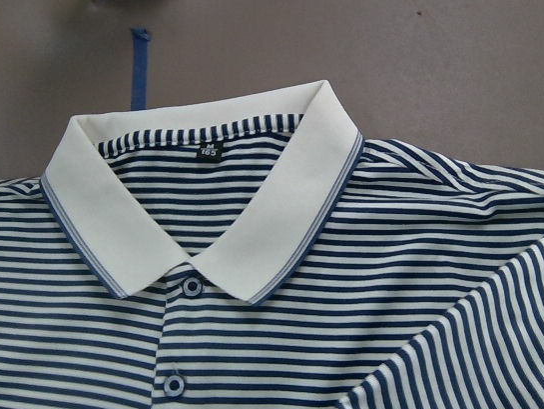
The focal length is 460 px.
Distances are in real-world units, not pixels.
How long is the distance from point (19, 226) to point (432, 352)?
241 millimetres

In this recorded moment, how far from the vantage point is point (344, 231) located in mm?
248

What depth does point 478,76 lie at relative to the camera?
27.3 cm

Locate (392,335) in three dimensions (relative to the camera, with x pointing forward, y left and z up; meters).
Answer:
(0.230, -0.061, -0.066)

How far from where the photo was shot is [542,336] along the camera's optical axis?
0.625 feet

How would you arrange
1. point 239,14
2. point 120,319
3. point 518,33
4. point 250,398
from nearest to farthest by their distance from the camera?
point 250,398
point 120,319
point 518,33
point 239,14

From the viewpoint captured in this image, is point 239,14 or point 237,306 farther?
point 239,14

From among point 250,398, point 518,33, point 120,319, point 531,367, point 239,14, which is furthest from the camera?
point 239,14

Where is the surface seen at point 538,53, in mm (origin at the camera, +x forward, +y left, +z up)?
(271, -161, 91)

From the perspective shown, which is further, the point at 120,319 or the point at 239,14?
the point at 239,14

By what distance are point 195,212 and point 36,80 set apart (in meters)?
0.15

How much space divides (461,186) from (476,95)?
6.3 cm

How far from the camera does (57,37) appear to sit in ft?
1.08

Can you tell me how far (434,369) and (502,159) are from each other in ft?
0.44

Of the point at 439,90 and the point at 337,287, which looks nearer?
the point at 337,287

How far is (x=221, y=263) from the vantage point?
0.815ft

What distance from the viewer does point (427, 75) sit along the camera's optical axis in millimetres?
278

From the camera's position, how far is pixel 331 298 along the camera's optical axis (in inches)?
9.47

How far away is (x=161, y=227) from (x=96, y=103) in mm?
102

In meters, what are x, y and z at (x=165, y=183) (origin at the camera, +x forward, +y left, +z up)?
(0.273, 0.062, 0.012)

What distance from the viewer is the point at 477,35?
28.1cm

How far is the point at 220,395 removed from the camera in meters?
0.23

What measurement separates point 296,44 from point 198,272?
0.522 feet
